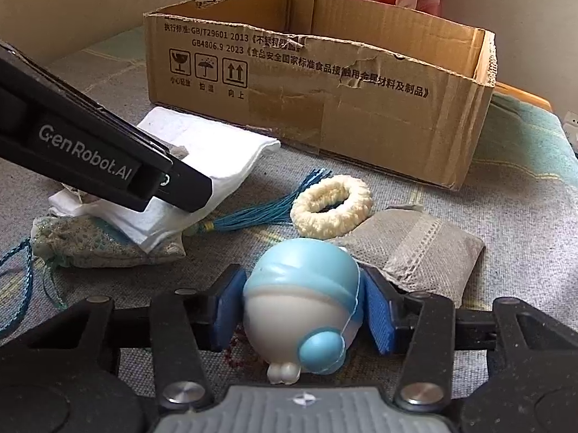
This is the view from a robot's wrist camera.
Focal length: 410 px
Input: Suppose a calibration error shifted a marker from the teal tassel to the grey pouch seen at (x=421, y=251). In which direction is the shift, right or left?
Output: Right.
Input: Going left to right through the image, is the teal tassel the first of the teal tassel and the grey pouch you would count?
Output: Yes.
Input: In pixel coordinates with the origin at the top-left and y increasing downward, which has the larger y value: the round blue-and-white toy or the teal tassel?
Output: The round blue-and-white toy.
